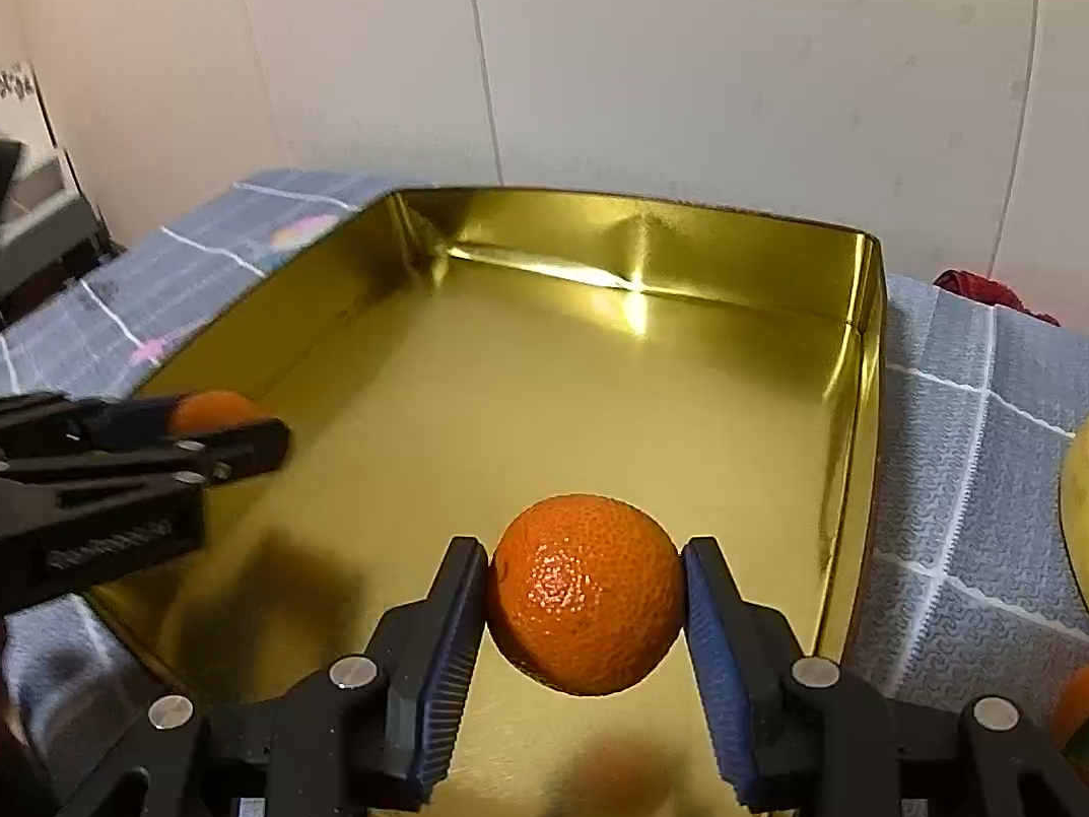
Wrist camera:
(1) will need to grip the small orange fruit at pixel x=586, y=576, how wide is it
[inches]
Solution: 1.4 in
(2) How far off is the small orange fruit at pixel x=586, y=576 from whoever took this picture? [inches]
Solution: It's 4.0 in away.
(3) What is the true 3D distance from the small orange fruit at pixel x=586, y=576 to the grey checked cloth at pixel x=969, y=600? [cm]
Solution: Straight line: 15.1 cm.
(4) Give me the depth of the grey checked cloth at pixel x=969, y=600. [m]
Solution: About 0.170 m.
